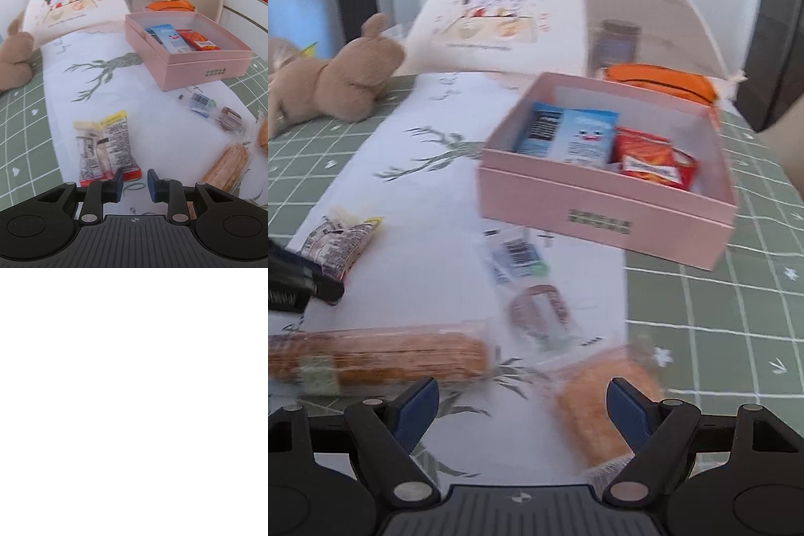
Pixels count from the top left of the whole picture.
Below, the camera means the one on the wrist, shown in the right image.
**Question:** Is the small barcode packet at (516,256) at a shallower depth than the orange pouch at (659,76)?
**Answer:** Yep

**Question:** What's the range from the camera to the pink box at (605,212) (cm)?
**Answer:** About 26.6 centimeters from the camera.

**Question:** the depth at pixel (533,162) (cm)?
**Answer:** The camera is 25.4 centimeters from pixel (533,162).

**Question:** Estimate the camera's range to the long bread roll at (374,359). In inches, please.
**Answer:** I'd say 7.4 inches.

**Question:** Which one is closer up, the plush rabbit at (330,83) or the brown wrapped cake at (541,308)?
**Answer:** The brown wrapped cake is closer to the camera.

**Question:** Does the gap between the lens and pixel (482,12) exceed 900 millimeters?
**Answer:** Nope

